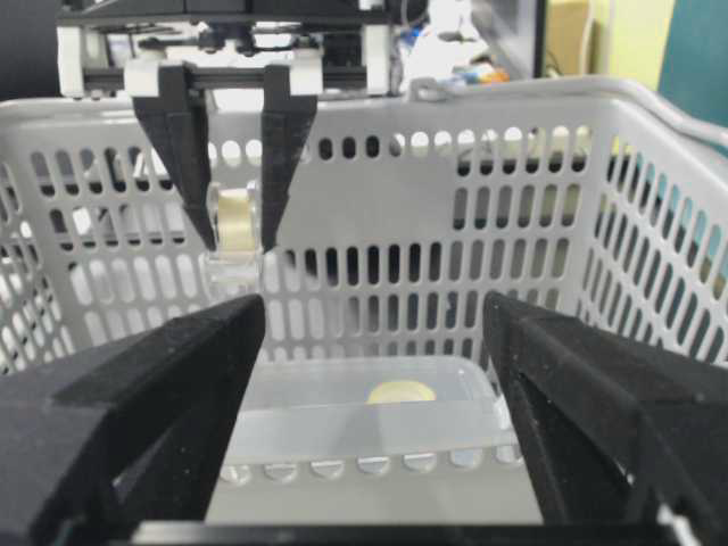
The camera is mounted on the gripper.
Query: What's the camera's distance to the dispenser near (234, 233)?
Options: 639 millimeters | 1205 millimeters | 339 millimeters | 180 millimeters
Result: 339 millimeters
Query: Is the tub near (375, 421) set back farther from the camera than the point at (516, 333)?
Options: Yes | No
Result: Yes
Query: I'd like the distance from the camera to the point at (27, 352).
Options: 930 millimeters | 437 millimeters | 205 millimeters
Result: 437 millimeters
Query: depth of the point at (681, 229)
Options: 358 millimeters | 87 millimeters | 176 millimeters | 730 millimeters
Result: 358 millimeters
Query: How far from the camera would you say the point at (55, 204) is?
Options: 446 millimeters | 674 millimeters | 1018 millimeters
Result: 446 millimeters
